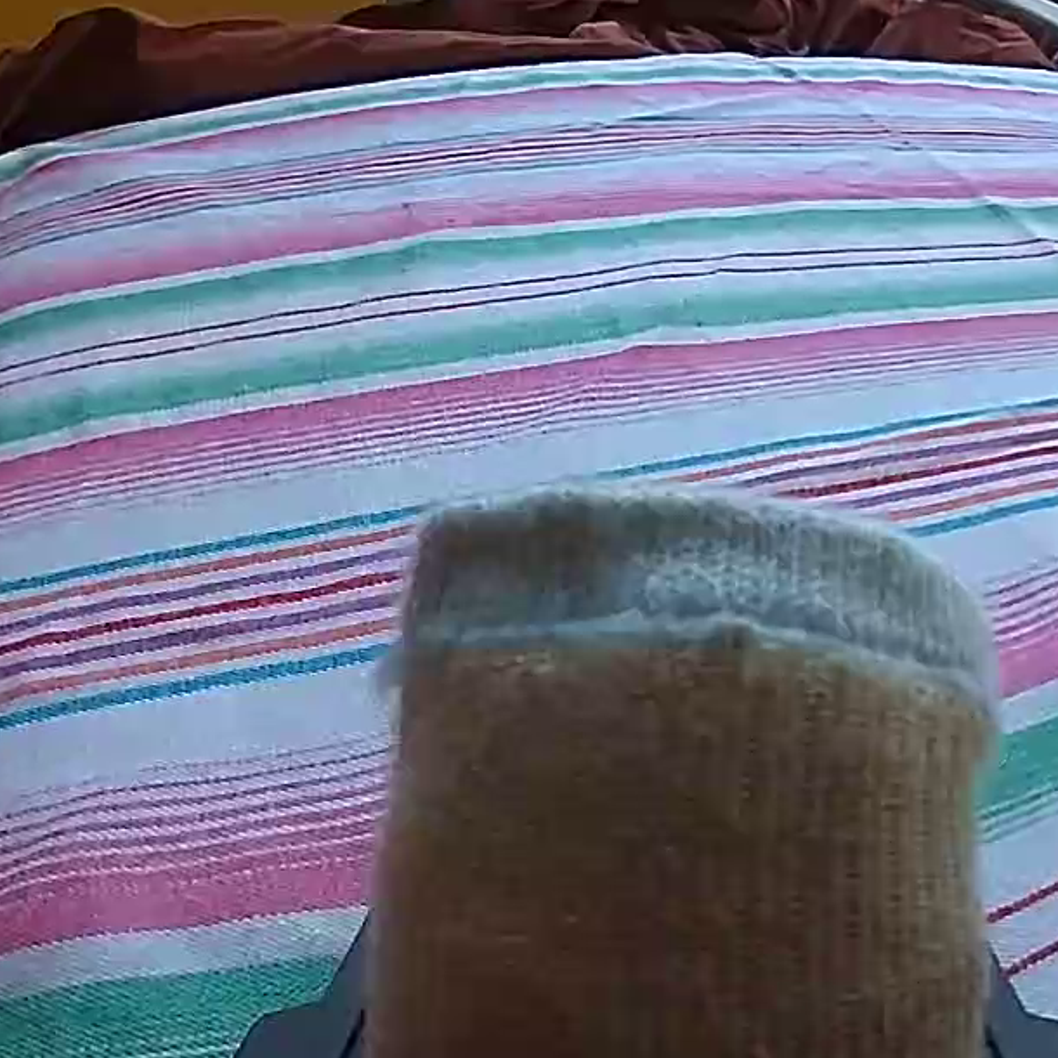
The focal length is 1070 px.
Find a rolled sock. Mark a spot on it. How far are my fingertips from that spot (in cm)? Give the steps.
Where the fingertips would meet: pixel (668, 915), depth ≈ 13.1 cm
Rolled sock: pixel (677, 954), depth ≈ 8.0 cm
Forward = object depth − fingertip depth = 8.0 − 13.1 = -5.1 cm
Right of the fingertips ≈ 0.1 cm
Down from the fingertips ≈ -1.0 cm
Straight-line distance = √(forward² + right² + down²) = √((-5.1)² + 0.1² + (-1.0)²) = 5.2 cm
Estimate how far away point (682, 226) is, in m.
0.27
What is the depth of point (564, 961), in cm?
8.0
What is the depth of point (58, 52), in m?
0.31
